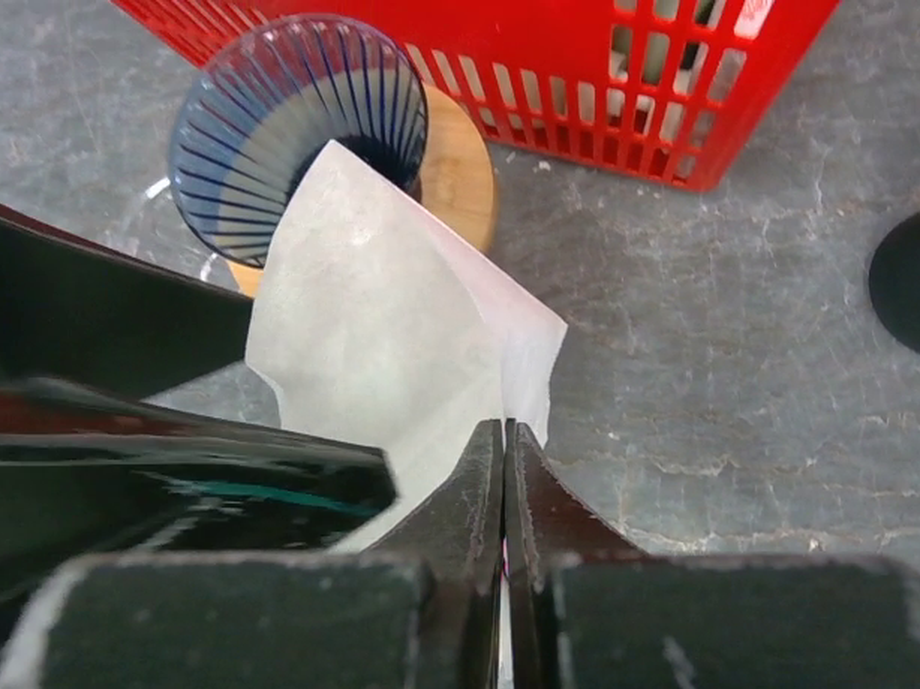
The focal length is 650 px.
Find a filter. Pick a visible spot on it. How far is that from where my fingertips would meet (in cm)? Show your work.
Where the fingertips would meet: pixel (503, 437), depth ≈ 14.9 cm
Filter: pixel (310, 83), depth ≈ 25.0 cm
Forward = object depth − fingertip depth = 25.0 − 14.9 = 10.1 cm
Right of the fingertips ≈ -7.7 cm
Down from the fingertips ≈ -12.6 cm
Distance = √(forward² + right² + down²) = √(10.1² + (-7.7)² + (-12.6)²) = 17.9 cm
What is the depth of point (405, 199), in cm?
15.2
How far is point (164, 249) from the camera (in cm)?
44.7
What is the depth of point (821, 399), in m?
0.37
